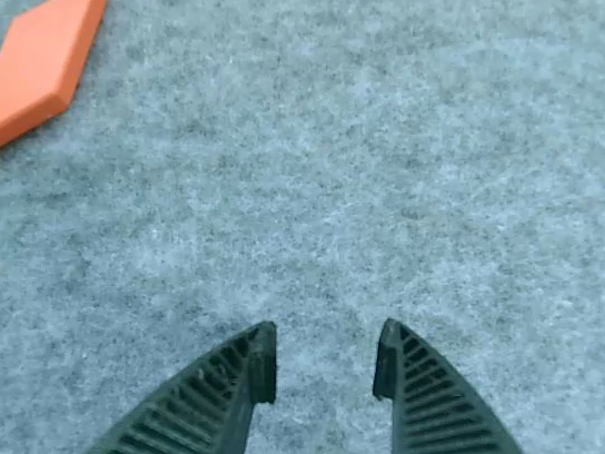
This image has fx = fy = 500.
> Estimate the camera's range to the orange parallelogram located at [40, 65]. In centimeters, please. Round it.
17
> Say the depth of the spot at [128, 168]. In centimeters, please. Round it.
16
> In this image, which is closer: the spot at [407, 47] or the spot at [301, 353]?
spot at [301, 353]
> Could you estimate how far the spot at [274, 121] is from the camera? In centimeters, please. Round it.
17
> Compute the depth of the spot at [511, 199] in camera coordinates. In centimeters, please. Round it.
15
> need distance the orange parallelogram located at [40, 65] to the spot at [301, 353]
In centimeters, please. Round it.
13
